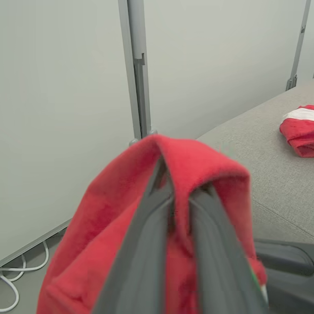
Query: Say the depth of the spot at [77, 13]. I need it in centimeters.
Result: 56.6
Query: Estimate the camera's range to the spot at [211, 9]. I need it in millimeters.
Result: 798
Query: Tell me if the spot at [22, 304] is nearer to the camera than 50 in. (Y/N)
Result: Y
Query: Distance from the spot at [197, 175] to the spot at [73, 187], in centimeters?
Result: 71.8
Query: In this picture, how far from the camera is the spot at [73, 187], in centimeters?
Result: 75.2
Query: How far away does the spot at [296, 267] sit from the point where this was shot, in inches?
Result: 4.6
